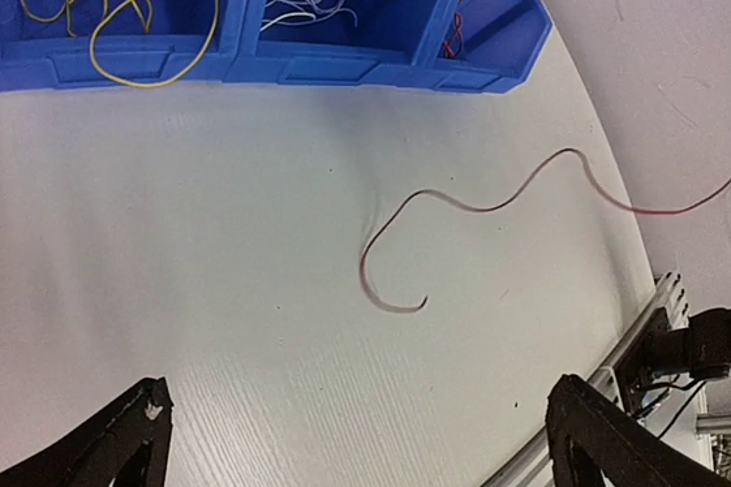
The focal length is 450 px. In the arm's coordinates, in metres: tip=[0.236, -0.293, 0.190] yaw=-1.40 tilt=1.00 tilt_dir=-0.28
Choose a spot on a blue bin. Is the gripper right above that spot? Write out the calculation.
Blue bin: pixel (26, 54)
Where the gripper would land: (184, 377)
Offset right in the picture ≈ -0.129 m
Offset up in the picture ≈ 0.148 m
Picture right, in the arm's axes = (cos(yaw), sin(yaw)) = (cos(-1.40), sin(-1.40)) = (0.170, -0.985)
Picture up, in the arm's axes = (-sin(yaw), cos(yaw)) = (0.985, 0.170)
Move = offset right × picture right + offset up × picture up = -0.129 × (0.170, -0.985) + 0.148 × (0.985, 0.170) = (0.124, 0.152) m
Target = tip + move = (0.236, -0.293) + (0.124, 0.152) = (0.360, -0.141) m
Distance to move = √(0.124² + 0.152²) = 0.196 m
Lined up (within 0.02 m)? 0.196 ≥ 0.02, so no
